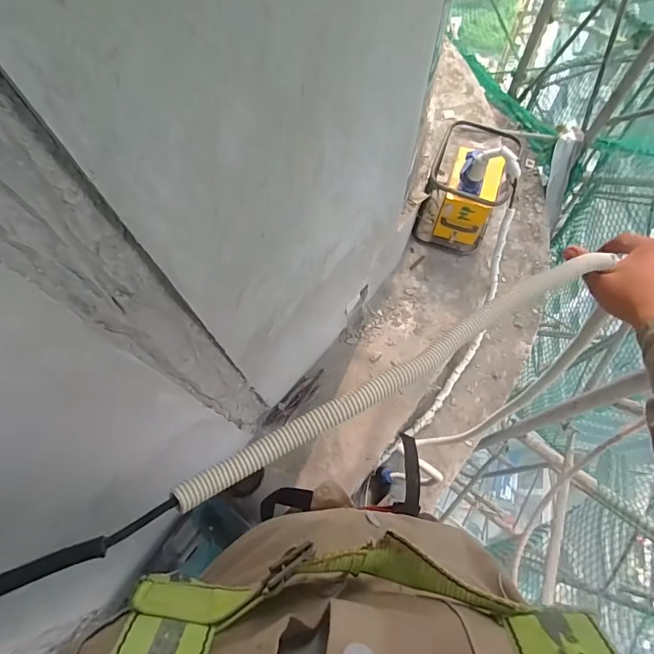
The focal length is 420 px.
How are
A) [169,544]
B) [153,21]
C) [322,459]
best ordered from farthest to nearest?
[322,459]
[169,544]
[153,21]

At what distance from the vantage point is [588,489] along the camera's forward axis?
143.3 cm

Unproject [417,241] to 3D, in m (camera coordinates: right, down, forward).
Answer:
(0.334, -0.315, 1.542)

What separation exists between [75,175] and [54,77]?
0.091m

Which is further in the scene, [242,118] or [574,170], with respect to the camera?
[574,170]

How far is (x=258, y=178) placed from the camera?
55.9 cm

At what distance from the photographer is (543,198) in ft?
6.064

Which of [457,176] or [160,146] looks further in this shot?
[457,176]

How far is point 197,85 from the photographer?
1.321 ft

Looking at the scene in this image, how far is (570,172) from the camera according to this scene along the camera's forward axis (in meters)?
1.763

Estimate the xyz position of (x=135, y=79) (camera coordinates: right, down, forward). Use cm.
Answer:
(-16.3, -21.0, 35.6)

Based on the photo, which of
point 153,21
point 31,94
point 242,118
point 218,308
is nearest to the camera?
point 31,94

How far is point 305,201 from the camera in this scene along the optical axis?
2.313 feet

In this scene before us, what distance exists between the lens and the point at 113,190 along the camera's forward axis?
0.404 m

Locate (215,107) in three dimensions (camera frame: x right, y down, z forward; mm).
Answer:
(-115, -225, 430)

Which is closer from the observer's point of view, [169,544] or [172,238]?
[172,238]

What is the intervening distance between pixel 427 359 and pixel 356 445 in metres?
0.967

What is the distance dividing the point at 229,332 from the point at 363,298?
2.338 feet

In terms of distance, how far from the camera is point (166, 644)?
0.636ft

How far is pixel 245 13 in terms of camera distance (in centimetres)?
39.6

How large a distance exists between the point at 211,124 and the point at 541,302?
151.1 cm

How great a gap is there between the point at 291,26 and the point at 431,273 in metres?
1.118
